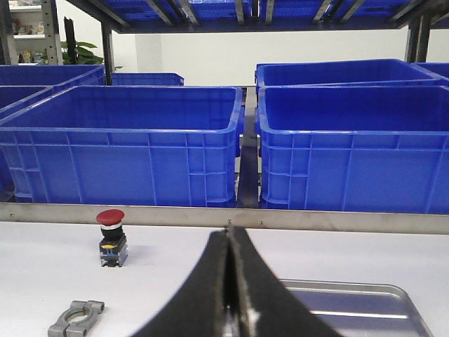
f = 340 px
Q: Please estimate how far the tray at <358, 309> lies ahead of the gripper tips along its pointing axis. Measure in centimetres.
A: 22.5 cm
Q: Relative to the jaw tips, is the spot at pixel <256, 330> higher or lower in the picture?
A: lower
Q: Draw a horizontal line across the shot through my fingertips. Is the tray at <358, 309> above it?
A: no
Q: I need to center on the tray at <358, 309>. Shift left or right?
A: right
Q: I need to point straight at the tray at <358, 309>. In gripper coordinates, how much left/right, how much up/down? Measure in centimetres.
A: 15.5 cm to the right / 23.6 cm down
